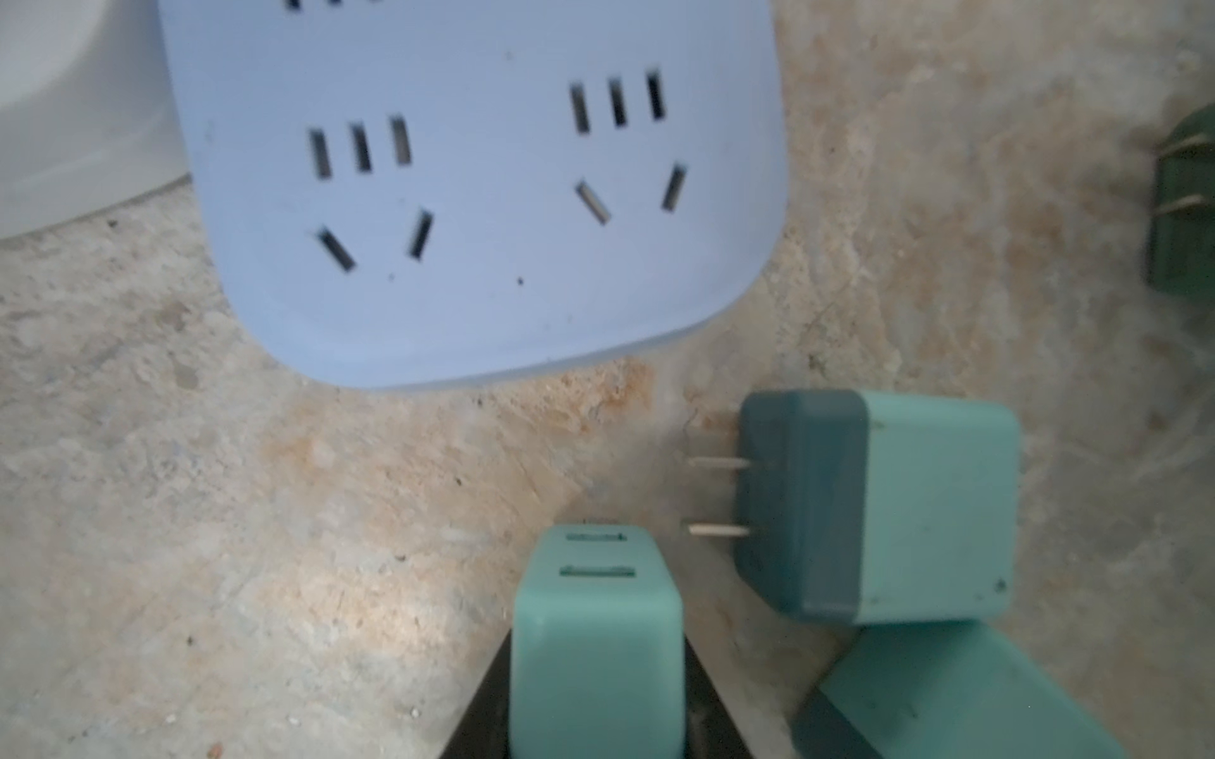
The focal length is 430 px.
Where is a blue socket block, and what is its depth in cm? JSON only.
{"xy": [473, 197], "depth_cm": 6.9}
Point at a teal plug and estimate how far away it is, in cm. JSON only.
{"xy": [595, 611], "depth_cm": 6.2}
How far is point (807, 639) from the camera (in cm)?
10.5
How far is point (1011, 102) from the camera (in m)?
0.104
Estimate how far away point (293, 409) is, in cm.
9.8
